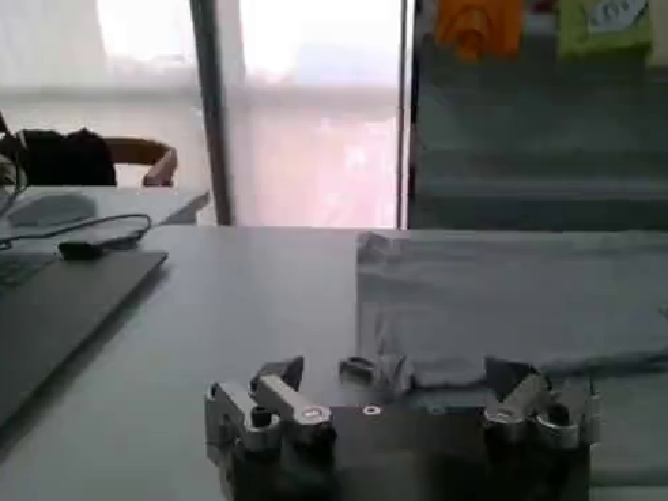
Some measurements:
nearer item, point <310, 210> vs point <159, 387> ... point <159, 387>
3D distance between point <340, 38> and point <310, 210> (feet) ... 2.0
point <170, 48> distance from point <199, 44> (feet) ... 0.4
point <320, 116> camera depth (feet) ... 5.4
